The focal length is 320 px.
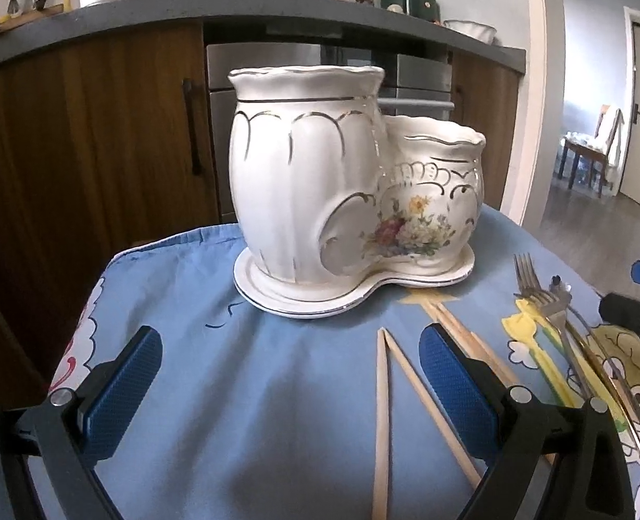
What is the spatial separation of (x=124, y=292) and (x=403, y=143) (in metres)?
0.22

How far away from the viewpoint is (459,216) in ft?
0.62

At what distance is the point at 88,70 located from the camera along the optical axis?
300 millimetres

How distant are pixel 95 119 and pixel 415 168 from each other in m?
0.43

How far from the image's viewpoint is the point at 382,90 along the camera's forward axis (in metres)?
0.59

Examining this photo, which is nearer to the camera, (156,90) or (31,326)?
(156,90)

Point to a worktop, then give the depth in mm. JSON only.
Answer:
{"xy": [240, 10], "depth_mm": 352}

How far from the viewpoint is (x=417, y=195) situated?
7.10 inches

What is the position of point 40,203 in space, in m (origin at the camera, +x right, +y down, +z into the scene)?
(-0.424, -0.080, 0.345)

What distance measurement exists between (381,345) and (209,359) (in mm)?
103

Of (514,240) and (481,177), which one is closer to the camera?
(481,177)

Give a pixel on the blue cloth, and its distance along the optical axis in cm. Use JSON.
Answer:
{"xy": [281, 421], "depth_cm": 14.5}

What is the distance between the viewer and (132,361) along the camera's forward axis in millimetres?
83

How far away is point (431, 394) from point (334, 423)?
5.7cm

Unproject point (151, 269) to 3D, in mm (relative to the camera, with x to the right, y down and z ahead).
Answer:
(-134, 9, 231)

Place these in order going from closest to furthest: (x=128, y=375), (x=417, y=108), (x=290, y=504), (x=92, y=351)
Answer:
(x=128, y=375)
(x=290, y=504)
(x=92, y=351)
(x=417, y=108)

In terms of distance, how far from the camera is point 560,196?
2.08 metres

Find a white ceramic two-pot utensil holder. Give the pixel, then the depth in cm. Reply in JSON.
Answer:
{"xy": [344, 192], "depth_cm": 15.3}

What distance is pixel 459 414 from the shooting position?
0.08 metres

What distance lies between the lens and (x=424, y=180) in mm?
178
